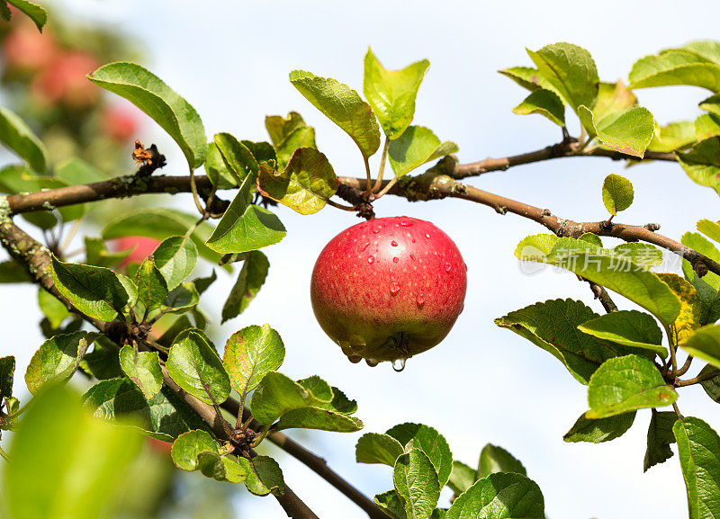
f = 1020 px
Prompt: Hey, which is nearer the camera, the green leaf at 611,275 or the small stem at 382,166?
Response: the green leaf

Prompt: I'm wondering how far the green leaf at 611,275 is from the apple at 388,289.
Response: 4.3 inches

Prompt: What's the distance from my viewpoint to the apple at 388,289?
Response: 18.2 inches

